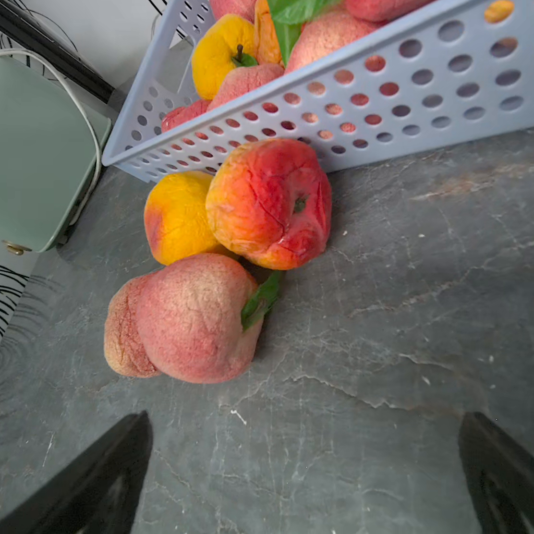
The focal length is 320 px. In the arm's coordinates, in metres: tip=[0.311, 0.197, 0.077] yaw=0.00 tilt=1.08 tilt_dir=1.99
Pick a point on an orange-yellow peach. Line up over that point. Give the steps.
Orange-yellow peach: pixel (268, 199)
Going straight down, the gripper lands at: (400, 427)
Gap right in the picture ≈ -0.030 m
Gap up in the picture ≈ 0.093 m
Picture right, in the arm's axes = (cos(yaw), sin(yaw)) = (cos(0.00), sin(0.00)) = (1.000, 0.000)
Picture up, in the arm's axes = (-sin(yaw), cos(yaw)) = (0.000, 1.000)
Move = gap right × picture right + gap up × picture up = -0.030 × (1.000, 0.000) + 0.093 × (0.000, 1.000) = (-0.030, 0.093) m
New position = tip + move = (0.311, 0.197) + (-0.030, 0.093) = (0.281, 0.290) m
Distance to move = √((-0.030)² + 0.093²) = 0.098 m
Lined up already (within 0.02 m)? 0.098 ≥ 0.02, so no
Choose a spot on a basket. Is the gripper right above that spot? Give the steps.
Basket: pixel (447, 78)
Going straight down, the gripper lands at: (400, 427)
Gap right in the picture ≈ 0.057 m
Gap up in the picture ≈ 0.120 m
Picture right, in the arm's axes = (cos(yaw), sin(yaw)) = (cos(0.00), sin(0.00)) = (1.000, 0.000)
Picture up, in the arm's axes = (-sin(yaw), cos(yaw)) = (0.000, 1.000)
Move = gap right × picture right + gap up × picture up = 0.057 × (1.000, 0.000) + 0.120 × (0.000, 1.000) = (0.057, 0.120) m
New position = tip + move = (0.311, 0.197) + (0.057, 0.120) = (0.368, 0.317) m
Distance to move = √(0.057² + 0.120²) = 0.133 m
Lined up (within 0.02 m)? 0.133 ≥ 0.02, so no
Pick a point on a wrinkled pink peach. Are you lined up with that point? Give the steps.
Wrinkled pink peach: pixel (195, 297)
Going straight down, the gripper lands at: (400, 427)
Gap right in the picture ≈ -0.070 m
Gap up in the picture ≈ 0.052 m
Picture right, in the arm's axes = (cos(yaw), sin(yaw)) = (cos(0.00), sin(0.00)) = (1.000, 0.000)
Picture up, in the arm's axes = (-sin(yaw), cos(yaw)) = (0.000, 1.000)
Move = gap right × picture right + gap up × picture up = -0.070 × (1.000, 0.000) + 0.052 × (0.000, 1.000) = (-0.070, 0.052) m
New position = tip + move = (0.311, 0.197) + (-0.070, 0.052) = (0.241, 0.249) m
Distance to move = √((-0.070)² + 0.052²) = 0.087 m
Lined up (within 0.02 m)? 0.087 ≥ 0.02, so no
